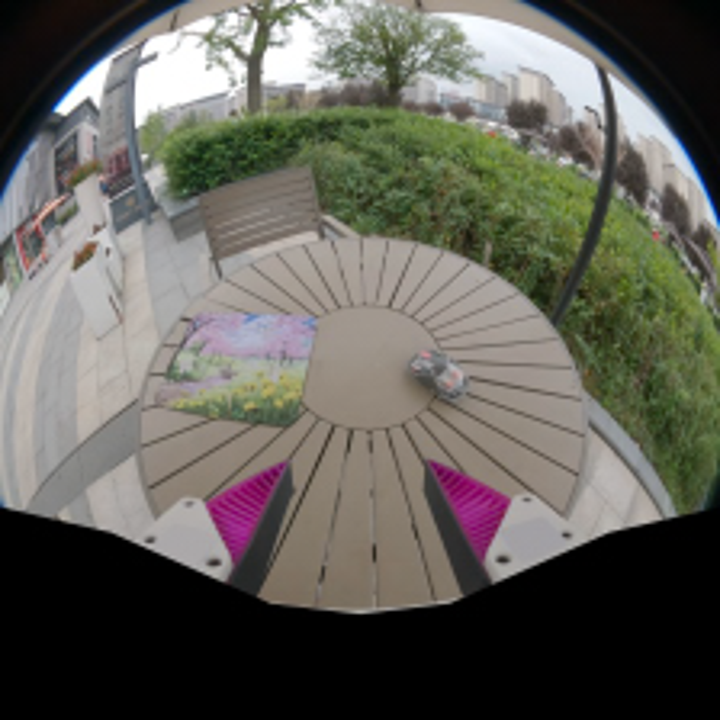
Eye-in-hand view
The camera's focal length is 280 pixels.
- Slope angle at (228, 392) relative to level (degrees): 1°
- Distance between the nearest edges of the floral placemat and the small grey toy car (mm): 158 millimeters
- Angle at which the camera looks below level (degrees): 51°
